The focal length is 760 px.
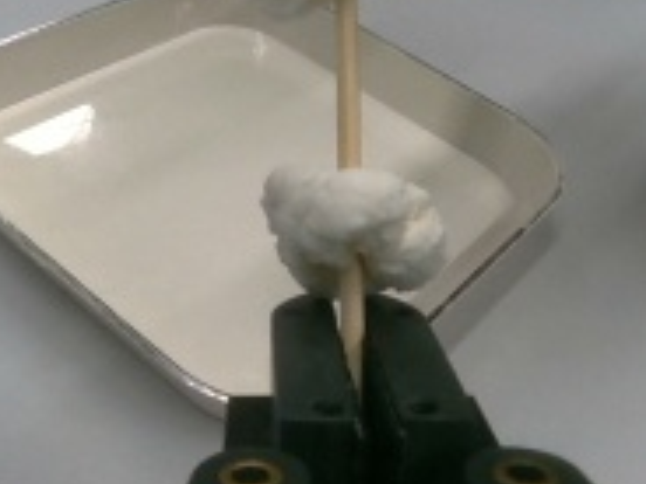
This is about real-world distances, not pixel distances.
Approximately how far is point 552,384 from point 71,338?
0.122m

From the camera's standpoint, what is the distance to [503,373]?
0.653 ft

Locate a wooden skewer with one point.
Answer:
[349,64]

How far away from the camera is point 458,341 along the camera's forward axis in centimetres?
20.3

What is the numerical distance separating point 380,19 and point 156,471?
0.743 ft

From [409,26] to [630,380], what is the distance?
178 millimetres

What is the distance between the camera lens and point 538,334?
8.32 inches

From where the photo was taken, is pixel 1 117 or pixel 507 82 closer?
pixel 1 117

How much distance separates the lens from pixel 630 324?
22.2 cm

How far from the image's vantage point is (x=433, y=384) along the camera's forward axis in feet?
0.269

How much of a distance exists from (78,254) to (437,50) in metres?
0.180

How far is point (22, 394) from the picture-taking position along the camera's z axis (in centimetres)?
16.3

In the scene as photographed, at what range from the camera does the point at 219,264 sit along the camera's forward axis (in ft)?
0.659

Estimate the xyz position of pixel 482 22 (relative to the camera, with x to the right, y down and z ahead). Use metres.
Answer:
(0.067, -0.093, 0.341)

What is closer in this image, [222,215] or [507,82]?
[222,215]

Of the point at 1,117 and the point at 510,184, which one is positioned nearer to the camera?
the point at 1,117

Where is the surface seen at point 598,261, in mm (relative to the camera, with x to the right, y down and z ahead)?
(83, 6, 240)

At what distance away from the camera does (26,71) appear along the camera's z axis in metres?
0.232
